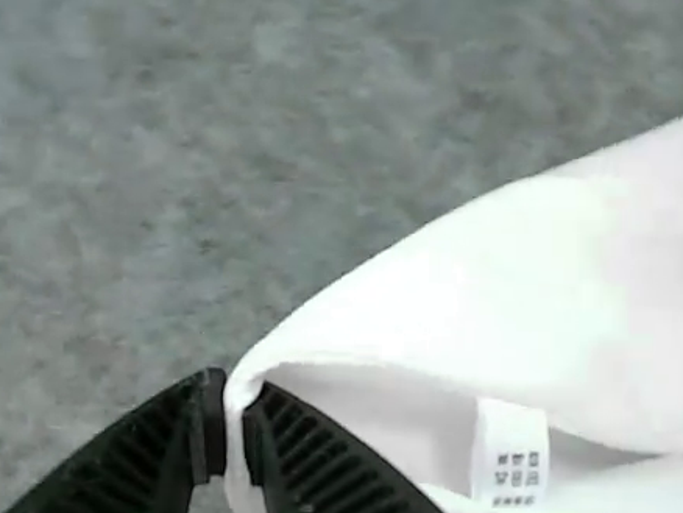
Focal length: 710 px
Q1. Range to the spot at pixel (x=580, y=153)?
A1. About 16.2 centimeters.

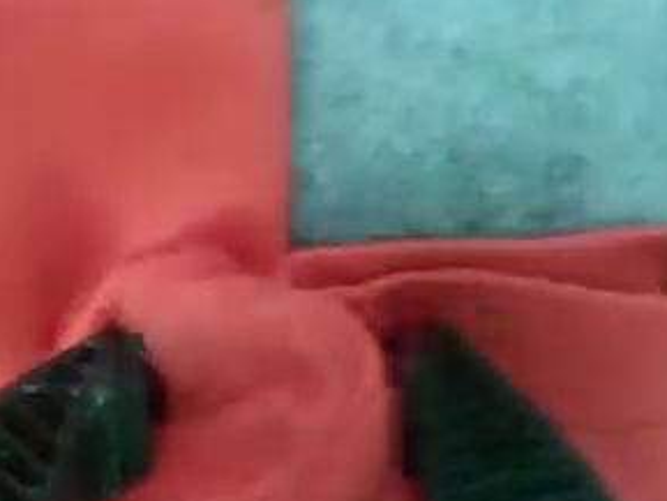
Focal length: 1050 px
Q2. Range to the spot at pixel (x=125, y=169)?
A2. About 11.1 centimeters.

